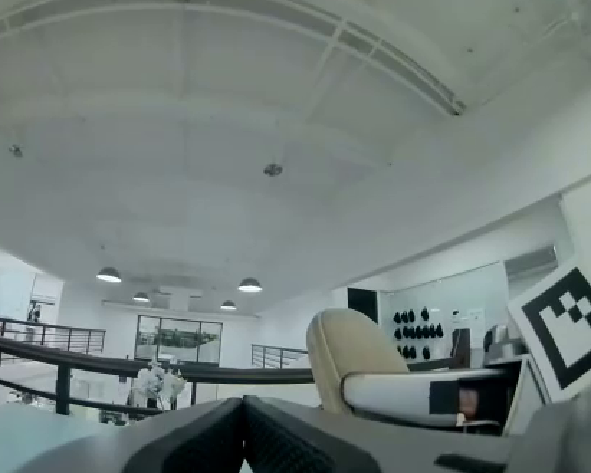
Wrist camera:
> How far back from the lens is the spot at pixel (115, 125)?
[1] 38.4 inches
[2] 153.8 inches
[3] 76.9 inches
3
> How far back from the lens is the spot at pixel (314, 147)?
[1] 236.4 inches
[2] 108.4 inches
2
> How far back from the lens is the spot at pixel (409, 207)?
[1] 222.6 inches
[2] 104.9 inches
2
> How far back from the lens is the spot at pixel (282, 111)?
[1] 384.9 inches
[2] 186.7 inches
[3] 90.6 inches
3
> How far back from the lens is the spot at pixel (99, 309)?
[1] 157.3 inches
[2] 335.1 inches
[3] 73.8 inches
1
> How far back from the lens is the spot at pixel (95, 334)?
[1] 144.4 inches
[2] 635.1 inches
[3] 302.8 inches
1
